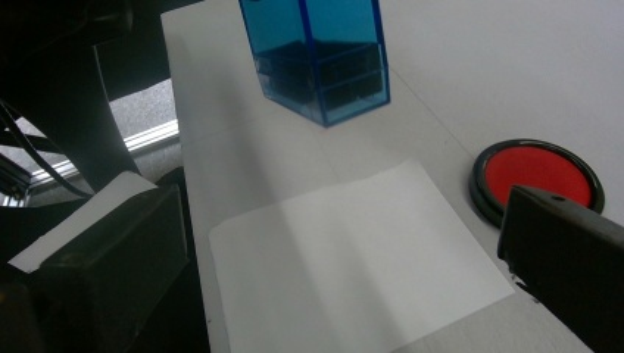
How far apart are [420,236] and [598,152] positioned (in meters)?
0.14

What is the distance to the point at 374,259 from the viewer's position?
19.0 cm

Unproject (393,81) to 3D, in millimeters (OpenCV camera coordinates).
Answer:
(72, -82, 279)

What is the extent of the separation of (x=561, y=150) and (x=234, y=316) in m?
0.22

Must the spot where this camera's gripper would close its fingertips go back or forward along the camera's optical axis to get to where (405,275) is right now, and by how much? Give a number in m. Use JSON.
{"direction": "forward", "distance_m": 0.070}

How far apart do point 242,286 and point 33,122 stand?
325mm

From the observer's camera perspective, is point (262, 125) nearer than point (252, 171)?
No

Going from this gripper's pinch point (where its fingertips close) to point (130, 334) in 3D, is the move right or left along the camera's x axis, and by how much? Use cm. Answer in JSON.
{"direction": "left", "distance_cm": 4.4}

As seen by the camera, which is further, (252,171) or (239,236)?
(252,171)

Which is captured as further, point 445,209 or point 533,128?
point 533,128

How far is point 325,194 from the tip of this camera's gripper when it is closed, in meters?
0.11

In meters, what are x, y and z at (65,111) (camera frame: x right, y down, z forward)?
(-0.263, -0.069, 0.339)

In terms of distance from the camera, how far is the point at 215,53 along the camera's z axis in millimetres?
342

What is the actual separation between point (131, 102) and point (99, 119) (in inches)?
46.46

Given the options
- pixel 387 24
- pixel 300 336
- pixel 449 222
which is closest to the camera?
pixel 300 336

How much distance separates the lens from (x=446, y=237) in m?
0.19

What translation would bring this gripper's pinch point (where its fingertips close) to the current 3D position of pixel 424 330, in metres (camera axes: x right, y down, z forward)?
(0.050, 0.074, 0.053)

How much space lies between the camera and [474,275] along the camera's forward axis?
0.579 feet

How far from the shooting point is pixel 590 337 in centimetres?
6.6

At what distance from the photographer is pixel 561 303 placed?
73 millimetres

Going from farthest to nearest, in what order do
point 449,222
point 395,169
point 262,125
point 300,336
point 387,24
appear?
point 387,24 → point 262,125 → point 395,169 → point 449,222 → point 300,336

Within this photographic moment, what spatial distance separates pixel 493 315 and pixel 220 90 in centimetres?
27.7

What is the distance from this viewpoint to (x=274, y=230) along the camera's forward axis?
0.692ft

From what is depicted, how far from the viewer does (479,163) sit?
204 millimetres

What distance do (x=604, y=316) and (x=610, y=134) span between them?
0.22m

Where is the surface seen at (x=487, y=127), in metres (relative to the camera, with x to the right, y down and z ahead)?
(0.130, -0.036, 0.235)

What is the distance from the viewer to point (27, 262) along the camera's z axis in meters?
0.23
